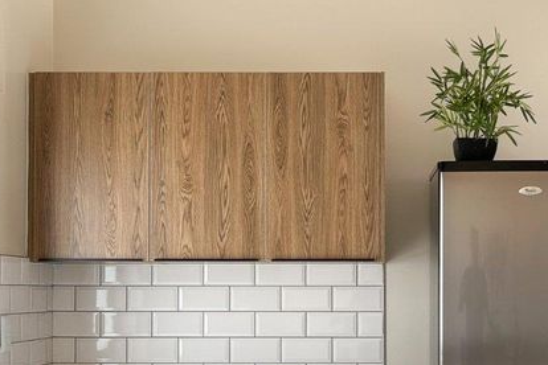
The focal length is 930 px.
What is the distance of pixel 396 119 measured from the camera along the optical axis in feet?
12.6

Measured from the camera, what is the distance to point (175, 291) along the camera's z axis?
3.80 m

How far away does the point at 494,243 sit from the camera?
3.18 metres

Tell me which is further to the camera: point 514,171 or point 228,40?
point 228,40

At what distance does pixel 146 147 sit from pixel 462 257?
1.22 metres

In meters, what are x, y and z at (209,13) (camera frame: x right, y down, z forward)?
(-0.26, -0.69, 3.97)

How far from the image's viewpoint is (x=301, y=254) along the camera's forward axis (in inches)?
135

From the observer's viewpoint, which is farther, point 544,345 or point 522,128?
point 522,128

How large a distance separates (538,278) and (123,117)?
1612 mm

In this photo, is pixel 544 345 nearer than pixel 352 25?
Yes

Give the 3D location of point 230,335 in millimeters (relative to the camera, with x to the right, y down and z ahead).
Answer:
(-172, 617, 3761)

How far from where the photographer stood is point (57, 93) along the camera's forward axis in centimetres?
360

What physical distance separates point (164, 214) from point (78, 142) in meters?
0.42

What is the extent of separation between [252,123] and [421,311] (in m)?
1.03

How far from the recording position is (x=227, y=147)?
348cm

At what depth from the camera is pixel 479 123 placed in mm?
3402

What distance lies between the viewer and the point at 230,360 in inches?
148

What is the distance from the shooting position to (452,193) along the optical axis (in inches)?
127

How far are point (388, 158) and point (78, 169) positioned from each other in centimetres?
121

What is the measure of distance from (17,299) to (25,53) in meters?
0.93

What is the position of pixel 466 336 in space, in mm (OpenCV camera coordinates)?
(664, 530, 3149)
